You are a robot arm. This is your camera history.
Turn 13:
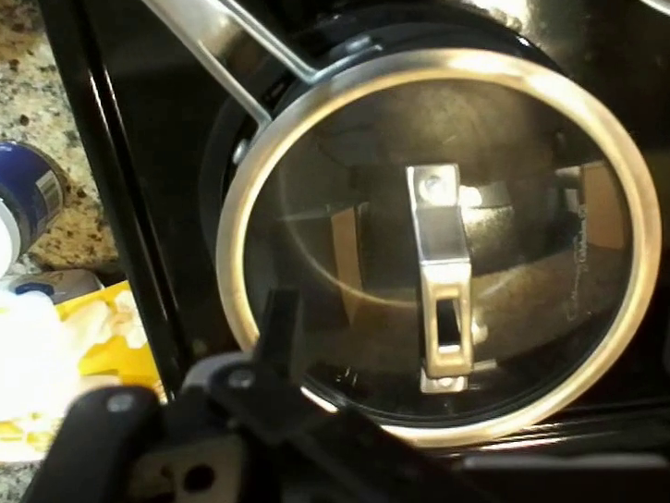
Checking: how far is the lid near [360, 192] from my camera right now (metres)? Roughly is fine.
The lid near [360, 192] sits about 0.34 metres away.
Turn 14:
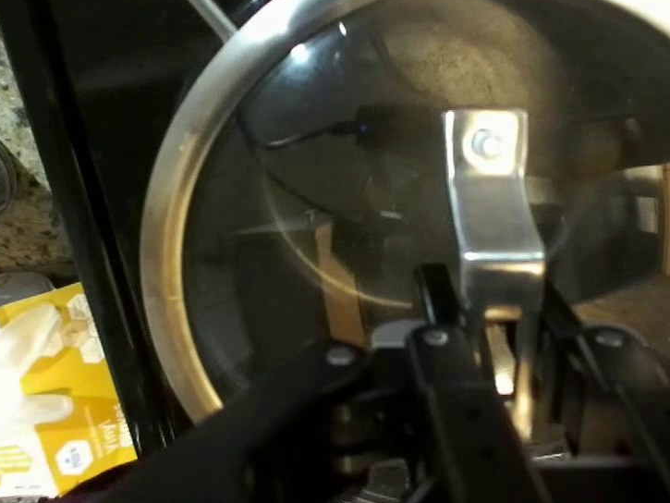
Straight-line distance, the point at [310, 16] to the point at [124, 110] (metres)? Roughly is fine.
approx 0.18 metres
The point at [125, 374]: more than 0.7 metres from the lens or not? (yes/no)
no
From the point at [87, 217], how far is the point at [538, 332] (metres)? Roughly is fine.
0.25 metres
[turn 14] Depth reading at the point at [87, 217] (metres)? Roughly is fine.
About 0.34 metres from the camera.
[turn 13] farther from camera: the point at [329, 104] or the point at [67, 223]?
The point at [67, 223] is farther.
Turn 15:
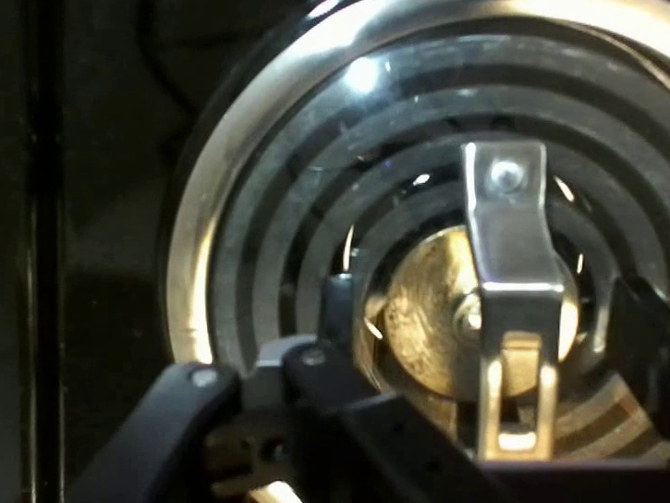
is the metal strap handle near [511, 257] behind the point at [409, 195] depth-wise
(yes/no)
no
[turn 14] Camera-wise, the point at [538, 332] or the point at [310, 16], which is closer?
Closer: the point at [538, 332]
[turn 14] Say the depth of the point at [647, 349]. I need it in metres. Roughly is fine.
Depth: 0.12 metres.
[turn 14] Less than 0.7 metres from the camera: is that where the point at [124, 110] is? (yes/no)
yes
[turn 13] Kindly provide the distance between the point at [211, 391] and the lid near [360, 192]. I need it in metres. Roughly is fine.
Around 0.24 metres, point to point.
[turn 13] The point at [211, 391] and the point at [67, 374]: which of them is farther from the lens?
The point at [67, 374] is the more distant one.
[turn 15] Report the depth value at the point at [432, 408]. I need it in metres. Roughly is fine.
0.20 metres from the camera.
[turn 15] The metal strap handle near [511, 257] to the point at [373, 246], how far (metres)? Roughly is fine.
0.04 metres or so.
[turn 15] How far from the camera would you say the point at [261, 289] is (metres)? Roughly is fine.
0.19 metres.
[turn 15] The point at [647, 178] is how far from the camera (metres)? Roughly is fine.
0.17 metres, roughly.
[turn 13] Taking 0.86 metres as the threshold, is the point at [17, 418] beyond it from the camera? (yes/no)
no
